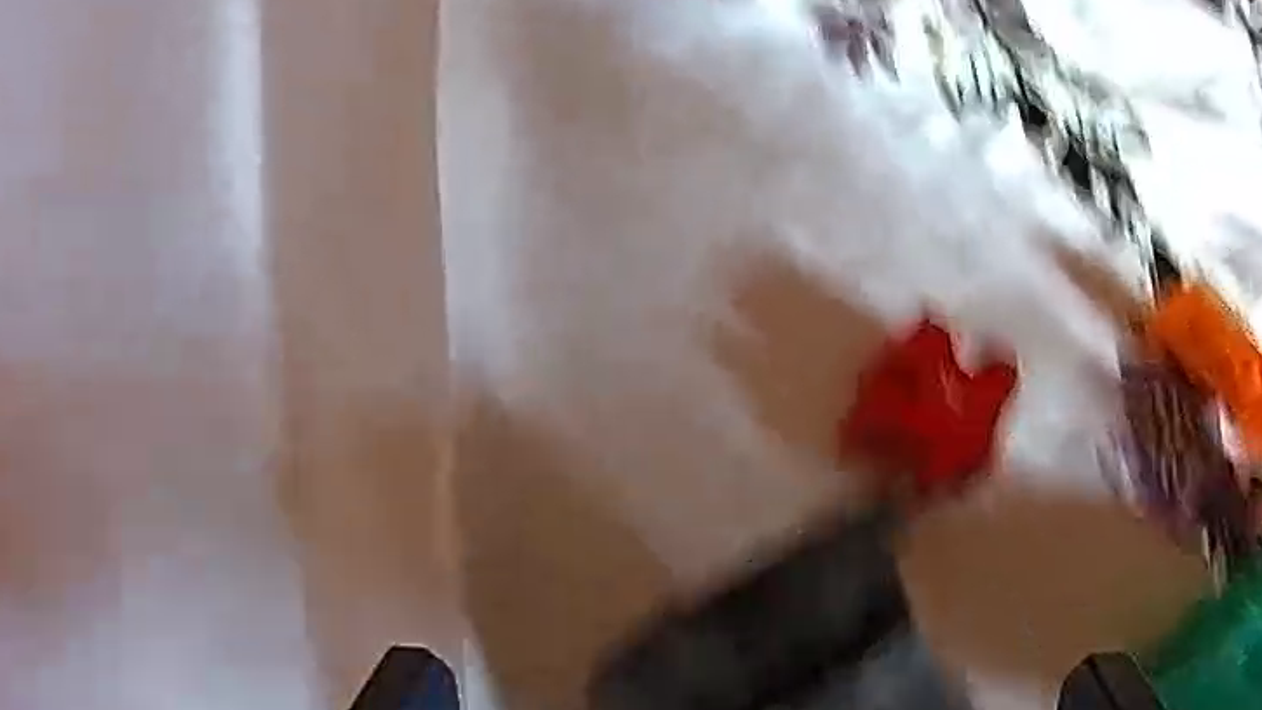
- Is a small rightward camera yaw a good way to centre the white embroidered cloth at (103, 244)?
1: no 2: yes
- 1
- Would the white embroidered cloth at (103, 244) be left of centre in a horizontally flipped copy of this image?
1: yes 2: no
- 2
